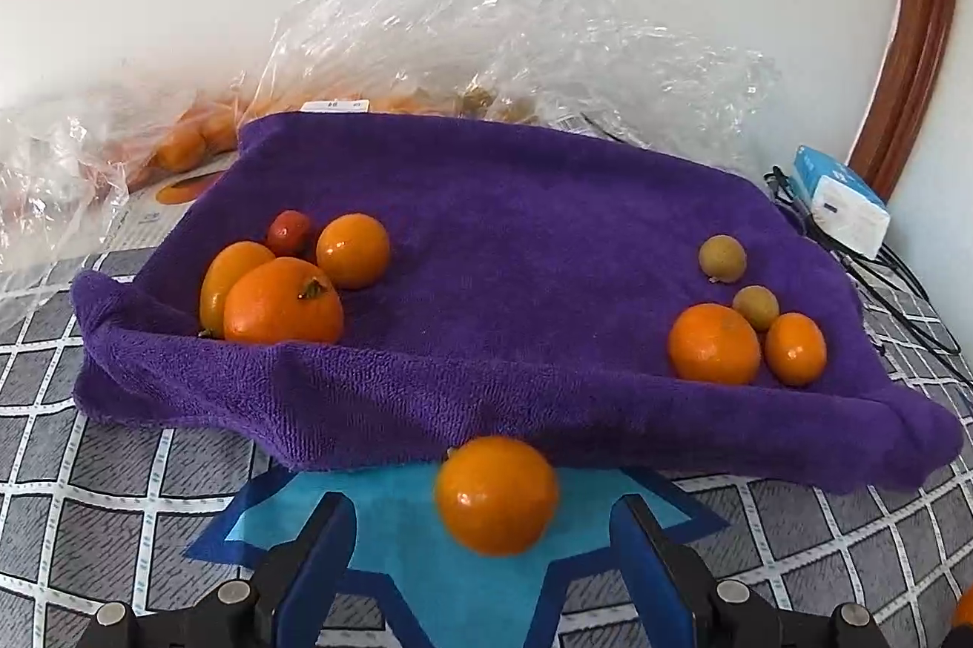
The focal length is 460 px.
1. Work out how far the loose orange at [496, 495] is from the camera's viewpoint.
11.5 cm.
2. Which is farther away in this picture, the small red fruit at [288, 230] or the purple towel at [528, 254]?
The purple towel.
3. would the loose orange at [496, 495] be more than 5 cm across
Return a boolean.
False
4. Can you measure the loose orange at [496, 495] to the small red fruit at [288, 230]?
14.9 cm.
